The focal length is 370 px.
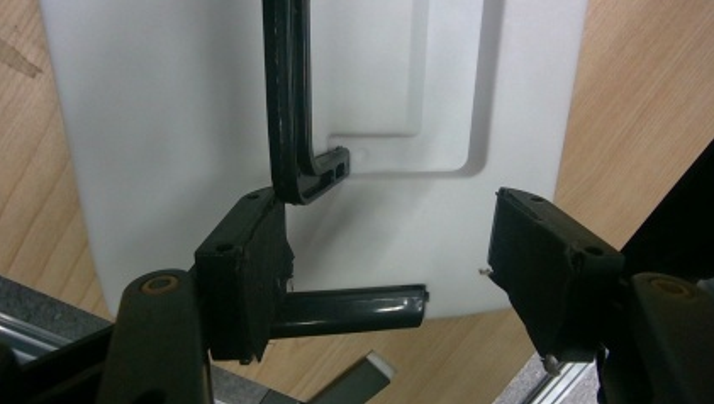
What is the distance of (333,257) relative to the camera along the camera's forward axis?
0.459 ft

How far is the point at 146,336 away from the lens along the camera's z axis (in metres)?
0.058

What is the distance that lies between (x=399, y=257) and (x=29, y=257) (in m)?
0.147

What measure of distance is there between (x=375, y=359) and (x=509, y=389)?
8.5cm

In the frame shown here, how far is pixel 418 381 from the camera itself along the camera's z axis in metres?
0.195

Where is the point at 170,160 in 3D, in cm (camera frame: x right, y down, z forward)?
(-6.2, -1.4, 12.1)

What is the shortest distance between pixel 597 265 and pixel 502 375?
16.3 centimetres

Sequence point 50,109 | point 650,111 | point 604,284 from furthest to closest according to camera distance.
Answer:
1. point 650,111
2. point 50,109
3. point 604,284

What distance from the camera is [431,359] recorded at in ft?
0.631

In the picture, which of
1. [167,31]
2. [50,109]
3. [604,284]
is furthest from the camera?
[50,109]

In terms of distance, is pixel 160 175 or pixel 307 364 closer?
pixel 160 175

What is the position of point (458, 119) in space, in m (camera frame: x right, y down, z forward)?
(0.037, -0.030, 0.134)

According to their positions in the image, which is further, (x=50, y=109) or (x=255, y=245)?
(x=50, y=109)

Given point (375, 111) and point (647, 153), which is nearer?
point (375, 111)

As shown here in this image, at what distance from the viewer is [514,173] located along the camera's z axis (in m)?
0.140

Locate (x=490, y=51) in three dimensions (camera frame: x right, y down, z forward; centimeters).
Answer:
(4.7, -5.2, 12.8)

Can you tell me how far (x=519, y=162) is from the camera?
13.9 centimetres

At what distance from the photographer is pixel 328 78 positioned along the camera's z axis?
12.3 centimetres

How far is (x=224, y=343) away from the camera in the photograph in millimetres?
74

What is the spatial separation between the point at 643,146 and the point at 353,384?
0.183m

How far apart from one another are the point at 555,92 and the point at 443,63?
43mm

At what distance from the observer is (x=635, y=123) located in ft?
0.563

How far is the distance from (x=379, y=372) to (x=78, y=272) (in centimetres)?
14.3
